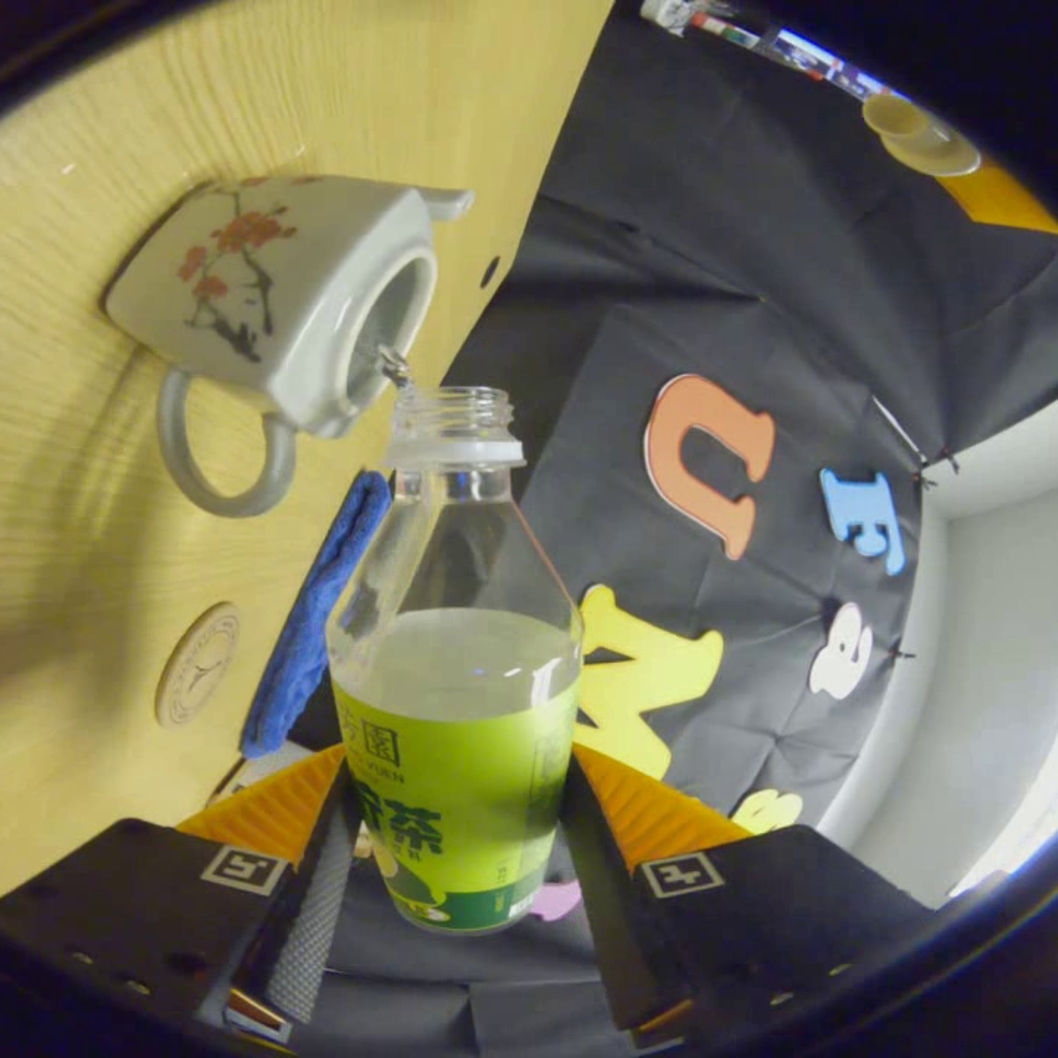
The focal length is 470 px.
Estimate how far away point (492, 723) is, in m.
0.089
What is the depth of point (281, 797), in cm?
9.6
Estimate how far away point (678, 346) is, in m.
0.765
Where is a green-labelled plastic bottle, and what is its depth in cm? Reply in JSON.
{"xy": [454, 626], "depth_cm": 9.4}
